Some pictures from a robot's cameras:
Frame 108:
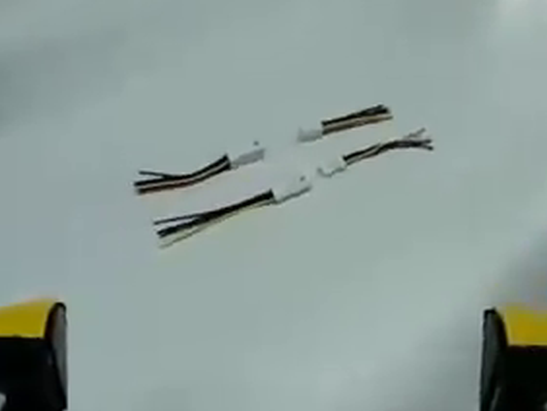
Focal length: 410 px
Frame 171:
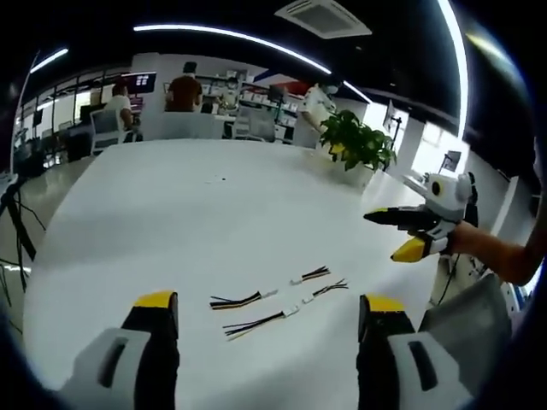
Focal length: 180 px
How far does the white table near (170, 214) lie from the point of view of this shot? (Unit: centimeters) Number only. 32.4
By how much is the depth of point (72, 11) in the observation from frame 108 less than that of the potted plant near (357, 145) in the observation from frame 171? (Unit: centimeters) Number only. 23.8
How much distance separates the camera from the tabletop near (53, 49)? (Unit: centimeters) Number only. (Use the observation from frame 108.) 37.4
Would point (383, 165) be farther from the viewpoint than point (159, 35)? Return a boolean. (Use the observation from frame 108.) false
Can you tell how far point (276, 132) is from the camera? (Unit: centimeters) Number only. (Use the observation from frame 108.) 30.2
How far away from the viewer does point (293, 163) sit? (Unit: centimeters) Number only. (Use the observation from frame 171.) 84.6
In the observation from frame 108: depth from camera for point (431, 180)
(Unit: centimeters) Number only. 27.4
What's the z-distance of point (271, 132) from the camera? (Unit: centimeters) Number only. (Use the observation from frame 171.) 266.6
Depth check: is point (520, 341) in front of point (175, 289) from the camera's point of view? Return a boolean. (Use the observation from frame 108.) true
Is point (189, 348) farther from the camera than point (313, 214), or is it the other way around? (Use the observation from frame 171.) point (313, 214)
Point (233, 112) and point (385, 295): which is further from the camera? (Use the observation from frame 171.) point (233, 112)
